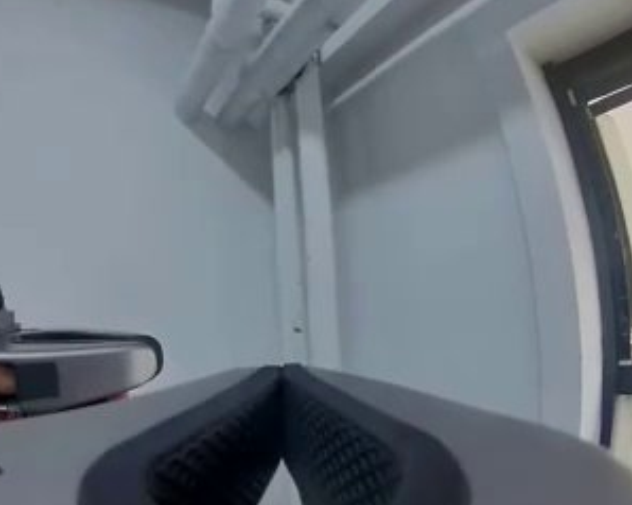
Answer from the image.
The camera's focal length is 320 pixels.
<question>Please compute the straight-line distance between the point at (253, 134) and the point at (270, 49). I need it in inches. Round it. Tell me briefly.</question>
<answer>The Euclidean distance from the point at (253, 134) to the point at (270, 49) measures 23 inches.</answer>
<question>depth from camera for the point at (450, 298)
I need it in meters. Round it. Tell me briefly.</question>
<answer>The point at (450, 298) has a depth from the camera of 0.86 meters.</answer>
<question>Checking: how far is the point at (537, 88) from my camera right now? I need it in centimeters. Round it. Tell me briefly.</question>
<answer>Looking through the camera, the point at (537, 88) is about 67 centimeters away.</answer>
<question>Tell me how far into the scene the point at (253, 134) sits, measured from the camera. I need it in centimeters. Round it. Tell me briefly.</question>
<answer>The point at (253, 134) lies at roughly 149 centimeters from the camera.</answer>
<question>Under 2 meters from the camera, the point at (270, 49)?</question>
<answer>Yes</answer>
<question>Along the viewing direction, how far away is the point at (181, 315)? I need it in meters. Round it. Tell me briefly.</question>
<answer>From the viewpoint of this photo, the point at (181, 315) is 1.19 meters away.</answer>
